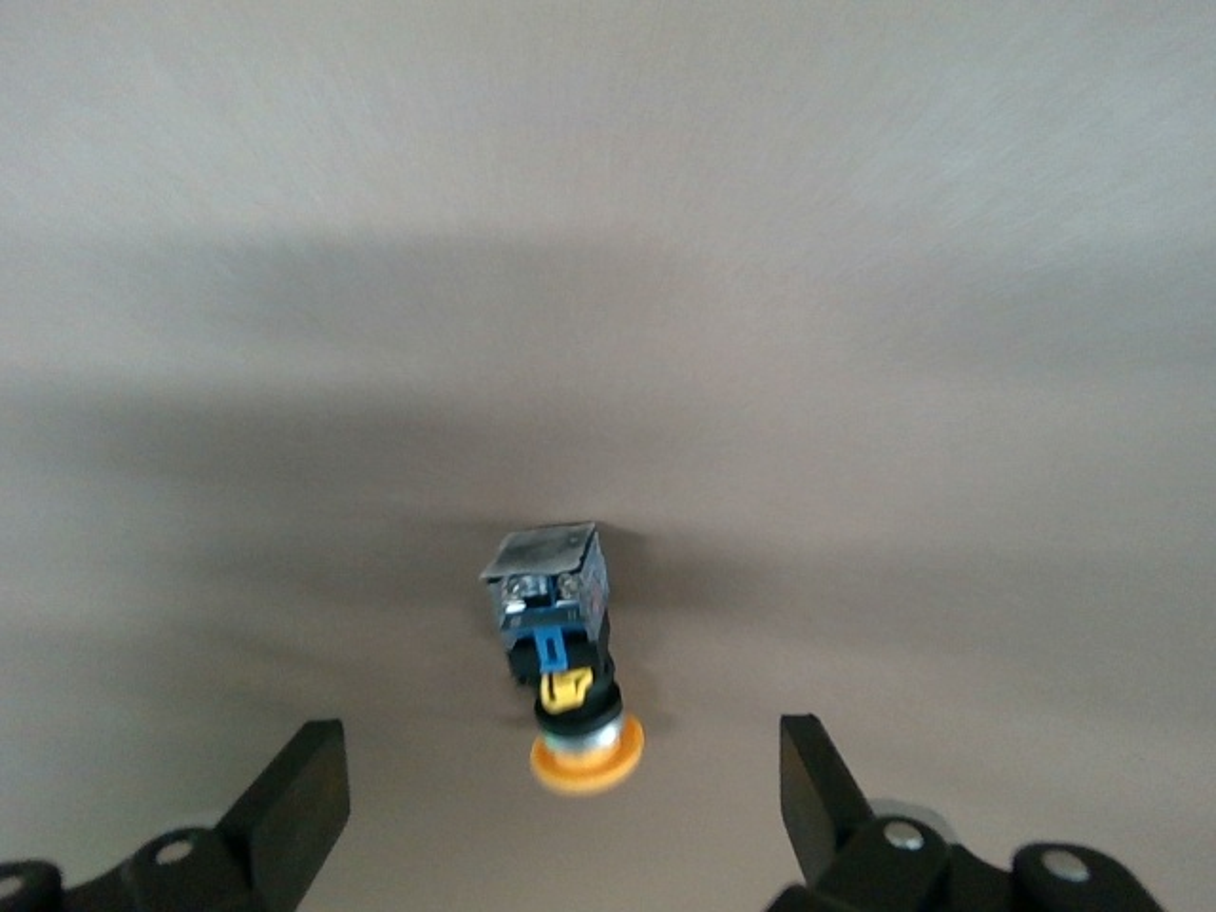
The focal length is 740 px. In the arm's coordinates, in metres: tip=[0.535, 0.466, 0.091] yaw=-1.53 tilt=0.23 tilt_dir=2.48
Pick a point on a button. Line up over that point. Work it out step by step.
Button: at (563, 656)
Spot straight below the gripper: (619, 554)
Gap right in the image ≈ -0.012 m
Gap up in the image ≈ -0.014 m
Image right, in the arm's axes = (cos(yaw), sin(yaw)) = (cos(-1.53), sin(-1.53)) = (0.041, -0.999)
Image up, in the arm's axes = (-sin(yaw), cos(yaw)) = (0.999, 0.041)
Move = gap right * image right + gap up * image up = -0.012 * (0.041, -0.999) + (-0.014) * (0.999, 0.041) = (-0.014, 0.011) m
Target = tip + move = (0.535, 0.466) + (-0.014, 0.011) = (0.521, 0.477) m
Length of the move = sqrt((-0.014)^2 + 0.011^2) = 0.018 m
Lined up before moving (within 0.02 m)? 0.018 < 0.02, so yes
